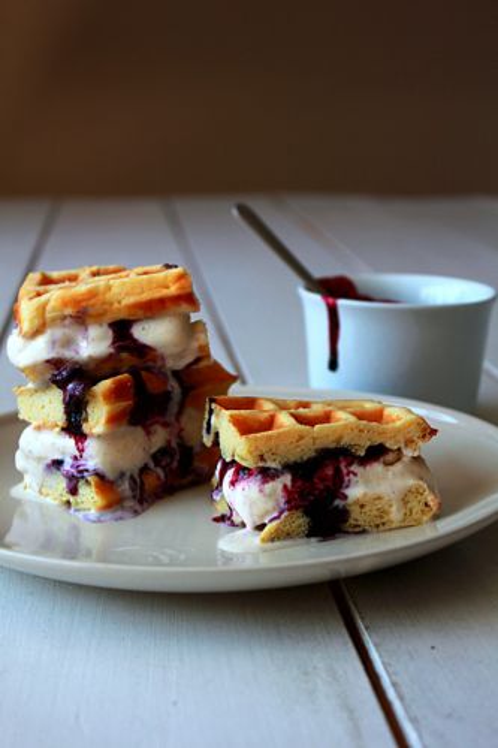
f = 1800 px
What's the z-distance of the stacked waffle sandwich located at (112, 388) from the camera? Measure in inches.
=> 29.7 in, roughly.
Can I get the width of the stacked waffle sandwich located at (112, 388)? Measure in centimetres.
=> Maybe 9.1 cm.
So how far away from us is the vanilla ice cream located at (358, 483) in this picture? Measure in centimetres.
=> The depth is 71.5 cm.
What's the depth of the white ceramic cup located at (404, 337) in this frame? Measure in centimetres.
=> The white ceramic cup located at (404, 337) sits about 90.8 cm away.
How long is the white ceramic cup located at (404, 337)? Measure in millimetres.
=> It's 91 mm long.
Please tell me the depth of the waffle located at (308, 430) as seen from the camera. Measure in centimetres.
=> Close to 71.3 cm.
